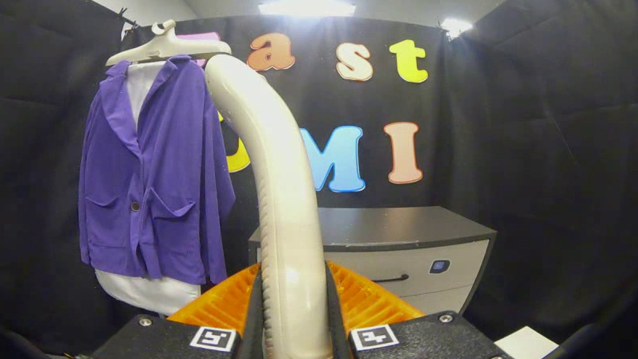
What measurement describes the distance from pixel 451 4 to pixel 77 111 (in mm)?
3371

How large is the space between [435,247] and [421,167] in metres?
0.662

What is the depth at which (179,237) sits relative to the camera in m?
0.457

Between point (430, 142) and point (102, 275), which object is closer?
point (102, 275)

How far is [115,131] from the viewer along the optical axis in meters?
0.419

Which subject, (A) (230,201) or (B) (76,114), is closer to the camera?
(A) (230,201)

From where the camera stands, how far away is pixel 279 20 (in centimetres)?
102.7

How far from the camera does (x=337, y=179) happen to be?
102.9 centimetres

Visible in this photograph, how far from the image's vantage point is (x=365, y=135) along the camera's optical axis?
104.2 cm

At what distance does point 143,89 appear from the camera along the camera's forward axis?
1.569ft

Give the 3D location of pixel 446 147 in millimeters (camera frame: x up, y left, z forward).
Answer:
(140, -551, 1026)

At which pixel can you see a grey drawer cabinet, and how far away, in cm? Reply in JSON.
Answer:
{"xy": [414, 252], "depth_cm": 45.9}

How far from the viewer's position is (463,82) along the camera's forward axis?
37.99 inches

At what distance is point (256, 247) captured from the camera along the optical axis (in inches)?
17.76

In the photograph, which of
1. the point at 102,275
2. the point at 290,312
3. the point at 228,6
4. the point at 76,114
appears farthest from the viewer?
the point at 228,6

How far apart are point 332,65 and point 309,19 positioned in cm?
32.0

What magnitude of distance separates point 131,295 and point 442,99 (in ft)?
4.481

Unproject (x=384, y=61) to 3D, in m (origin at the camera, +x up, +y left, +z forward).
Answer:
(0.597, -0.308, 1.045)
